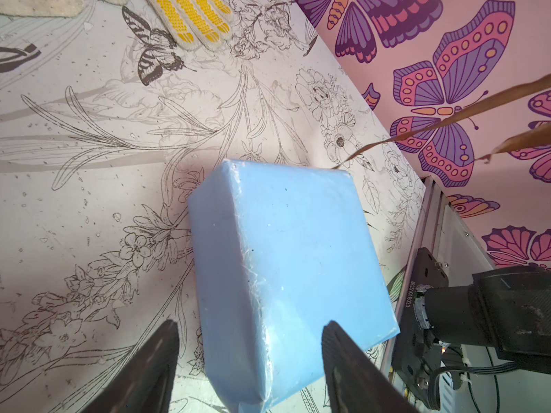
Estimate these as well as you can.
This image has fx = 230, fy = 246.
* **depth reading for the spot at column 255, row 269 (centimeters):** 13.0
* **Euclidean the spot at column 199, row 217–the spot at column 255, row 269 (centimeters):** 6.9
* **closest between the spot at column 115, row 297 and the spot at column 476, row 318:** spot at column 115, row 297
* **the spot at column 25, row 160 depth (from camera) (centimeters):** 14.1
